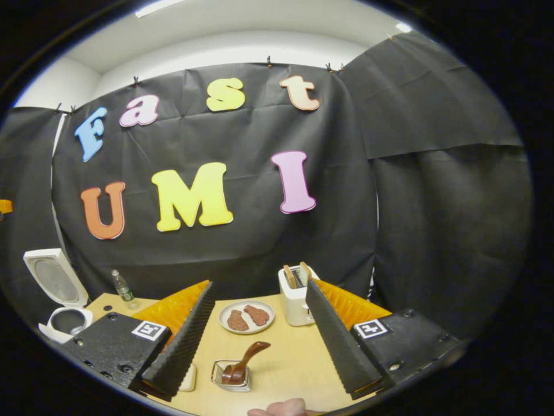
Estimate how far from the lens the plate at pixel [246, 317] is.
Answer: Seen from the camera, the plate at pixel [246, 317] lies at a depth of 0.549 meters.
What's the camera's distance to the spot at pixel [270, 267]?
Answer: The camera is separated from the spot at pixel [270, 267] by 0.827 meters.
What's the distance to the spot at pixel [143, 315] from the camera position?
Answer: The image puts the spot at pixel [143, 315] at a depth of 0.067 meters.
How far is the spot at pixel [116, 190] from me, looking through this camera?
Answer: From where the picture was taken, the spot at pixel [116, 190] is about 0.646 meters away.
